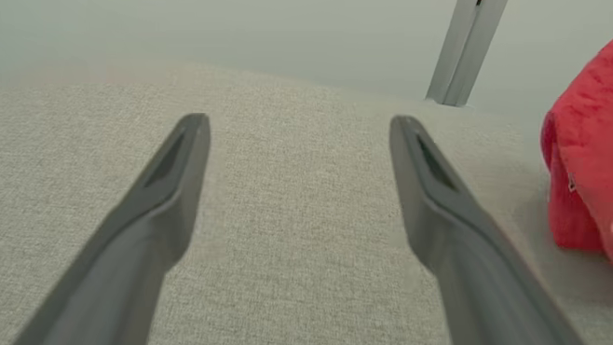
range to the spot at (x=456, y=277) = 8 cm
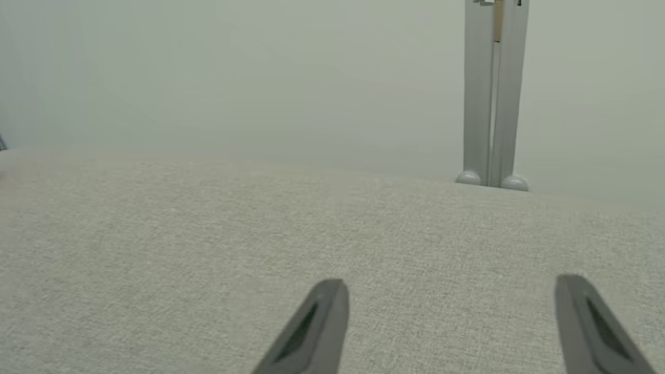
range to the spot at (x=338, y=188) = 46 cm
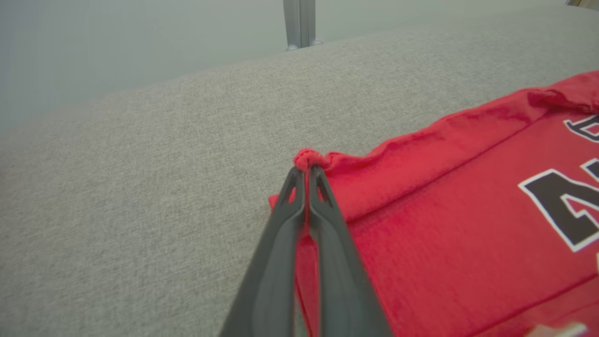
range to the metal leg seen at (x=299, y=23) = 54 cm
